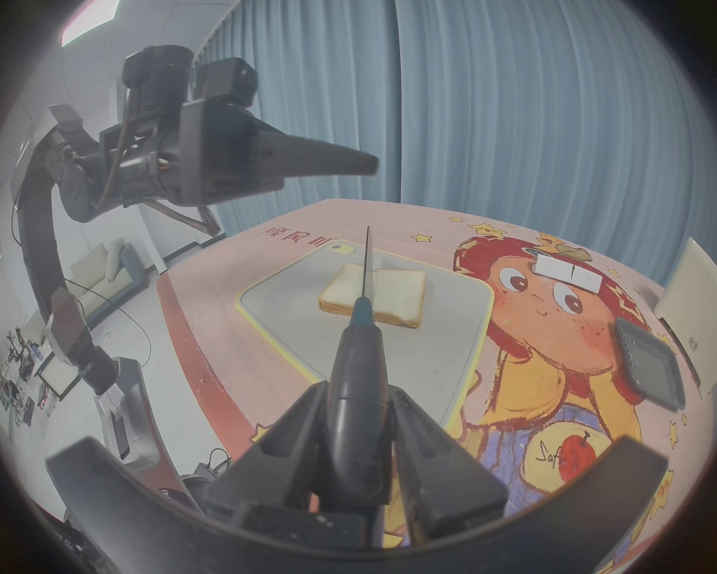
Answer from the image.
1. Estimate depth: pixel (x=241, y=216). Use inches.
85.5 inches
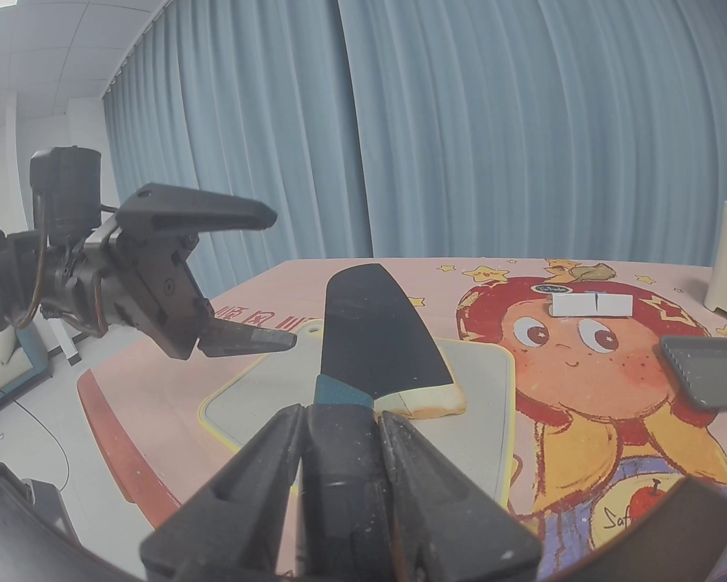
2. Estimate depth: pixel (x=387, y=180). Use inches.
37.9 inches
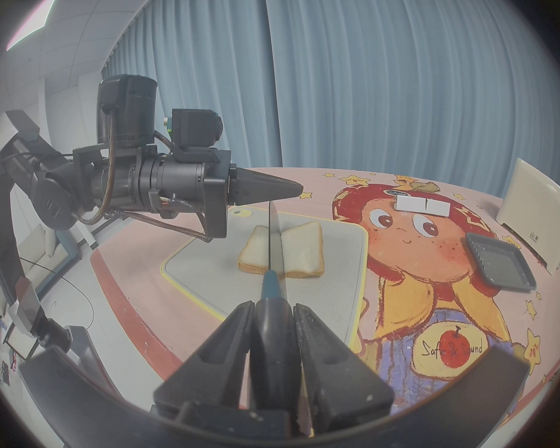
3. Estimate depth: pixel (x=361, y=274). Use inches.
6.4 inches
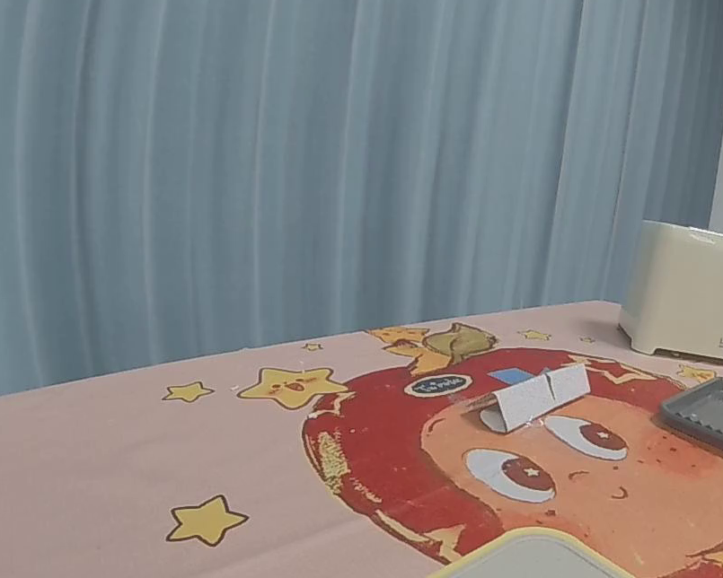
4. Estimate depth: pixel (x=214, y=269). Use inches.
37.3 inches
